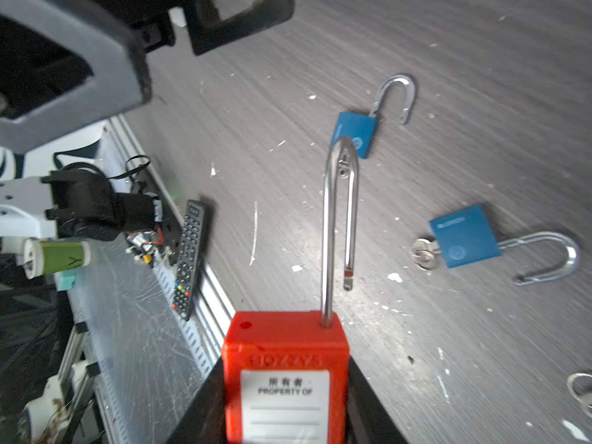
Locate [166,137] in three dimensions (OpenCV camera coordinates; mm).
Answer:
(-231, -139, 433)

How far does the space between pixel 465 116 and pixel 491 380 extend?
18.8 centimetres

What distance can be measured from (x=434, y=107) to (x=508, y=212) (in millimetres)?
94

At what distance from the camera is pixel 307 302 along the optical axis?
0.911 feet

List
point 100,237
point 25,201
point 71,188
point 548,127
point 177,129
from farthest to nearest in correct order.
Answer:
point 177,129 > point 100,237 > point 71,188 > point 25,201 > point 548,127

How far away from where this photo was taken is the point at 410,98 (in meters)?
0.218

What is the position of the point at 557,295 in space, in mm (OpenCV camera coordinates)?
(173, 45, 173)

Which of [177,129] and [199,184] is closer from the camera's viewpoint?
[199,184]

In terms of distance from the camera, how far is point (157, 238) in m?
0.428

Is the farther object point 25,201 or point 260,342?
point 25,201

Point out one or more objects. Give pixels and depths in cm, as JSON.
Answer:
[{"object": "key", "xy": [423, 254], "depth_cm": 21.2}, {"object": "red padlock", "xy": [285, 369], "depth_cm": 7.4}]

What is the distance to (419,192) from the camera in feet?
0.712

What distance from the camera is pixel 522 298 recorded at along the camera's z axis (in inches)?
7.16

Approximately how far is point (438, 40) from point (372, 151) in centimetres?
9.2

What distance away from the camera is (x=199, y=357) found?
379mm

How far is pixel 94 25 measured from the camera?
6.0 cm

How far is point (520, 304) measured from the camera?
0.182 m

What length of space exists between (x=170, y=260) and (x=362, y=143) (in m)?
0.353
